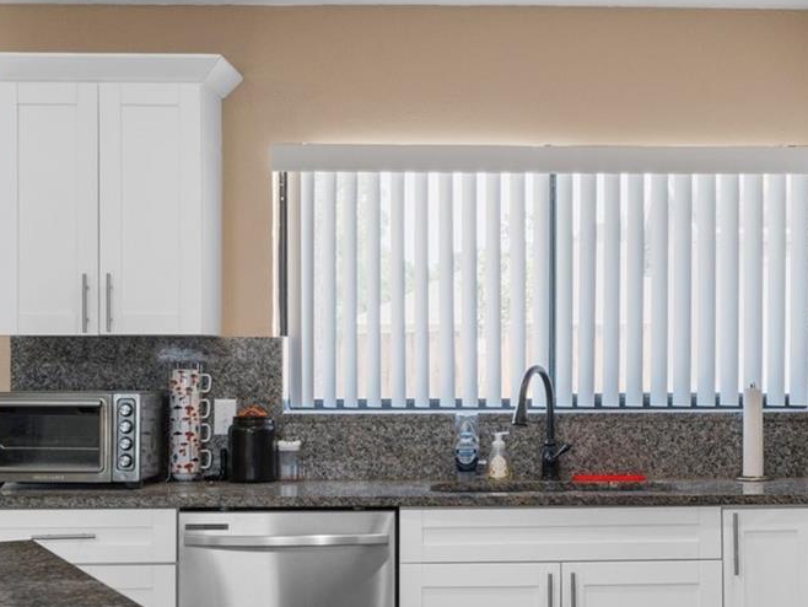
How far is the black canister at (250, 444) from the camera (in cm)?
401.2
